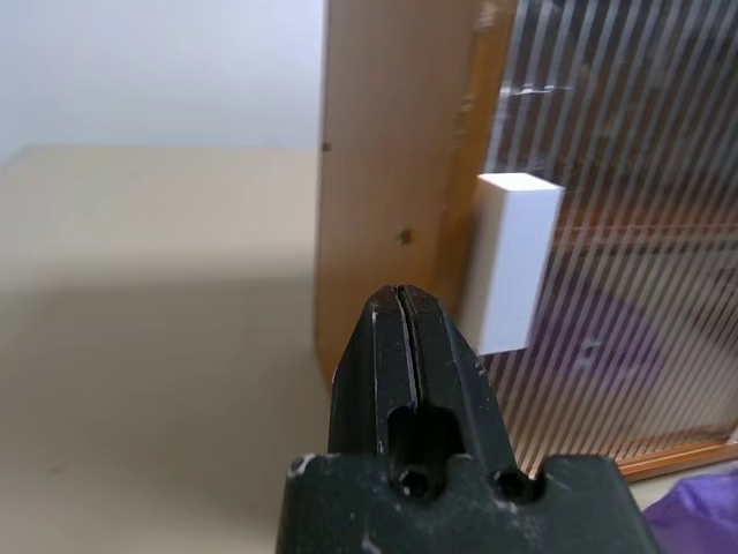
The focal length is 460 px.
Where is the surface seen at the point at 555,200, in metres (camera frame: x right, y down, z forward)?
(0.055, -0.023, 0.134)

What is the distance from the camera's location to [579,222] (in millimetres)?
159

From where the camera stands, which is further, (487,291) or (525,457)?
(525,457)

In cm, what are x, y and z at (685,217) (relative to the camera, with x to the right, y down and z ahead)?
(12.1, -2.3, 17.2)

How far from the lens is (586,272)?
0.17m

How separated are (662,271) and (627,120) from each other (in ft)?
0.23

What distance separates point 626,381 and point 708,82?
0.13 m

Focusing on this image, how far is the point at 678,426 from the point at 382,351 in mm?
238

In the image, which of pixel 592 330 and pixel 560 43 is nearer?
pixel 560 43

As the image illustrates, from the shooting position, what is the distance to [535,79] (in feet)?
0.43

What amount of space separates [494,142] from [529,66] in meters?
0.02

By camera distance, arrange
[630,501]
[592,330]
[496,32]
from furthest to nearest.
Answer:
1. [592,330]
2. [496,32]
3. [630,501]

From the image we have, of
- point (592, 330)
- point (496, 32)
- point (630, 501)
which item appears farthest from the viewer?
point (592, 330)

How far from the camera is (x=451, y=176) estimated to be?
133 millimetres

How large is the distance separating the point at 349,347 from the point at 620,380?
7.01 inches

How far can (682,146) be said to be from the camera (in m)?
0.16

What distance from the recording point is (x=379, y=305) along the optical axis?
0.286 ft

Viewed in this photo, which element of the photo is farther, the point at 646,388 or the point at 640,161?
the point at 646,388

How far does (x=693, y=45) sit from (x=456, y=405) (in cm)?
14.7

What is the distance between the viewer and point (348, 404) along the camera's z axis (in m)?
0.07

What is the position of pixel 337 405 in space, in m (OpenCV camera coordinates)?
(-0.005, 0.020, 0.072)

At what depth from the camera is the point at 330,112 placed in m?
0.24

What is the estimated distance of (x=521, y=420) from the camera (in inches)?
7.92
